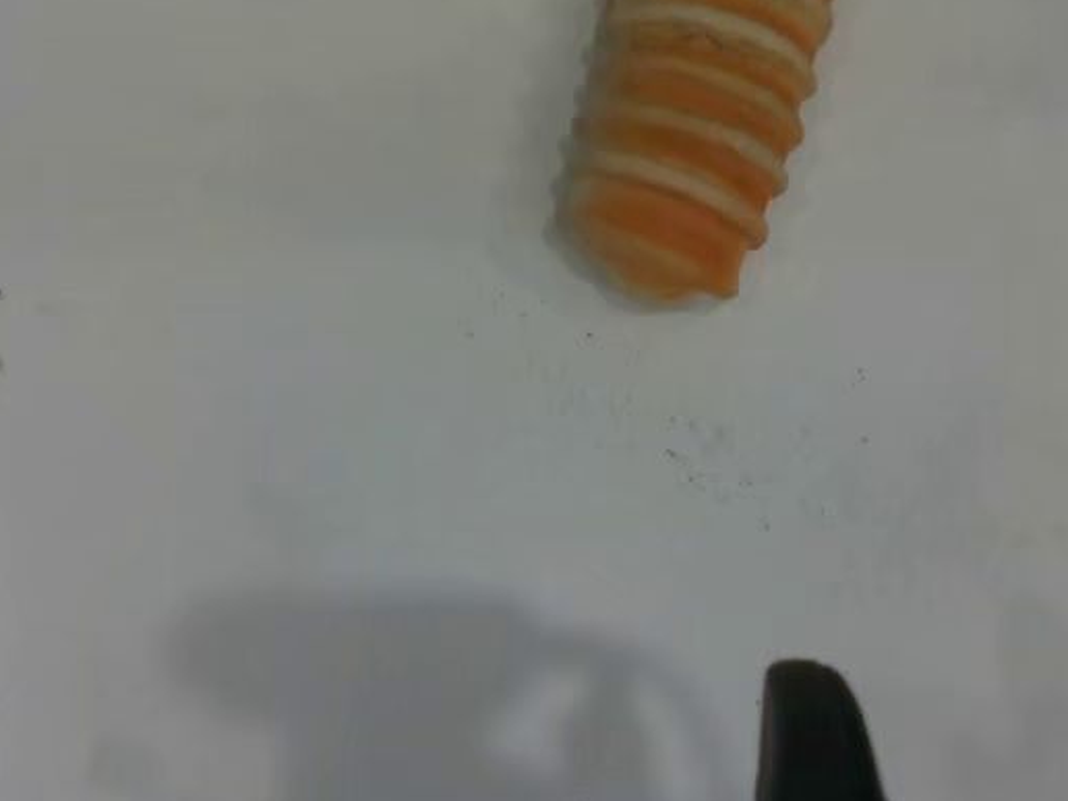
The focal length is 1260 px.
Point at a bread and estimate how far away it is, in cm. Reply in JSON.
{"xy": [698, 121], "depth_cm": 30.0}
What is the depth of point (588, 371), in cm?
34.9
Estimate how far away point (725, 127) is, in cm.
30.2
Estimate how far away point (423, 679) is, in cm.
32.6
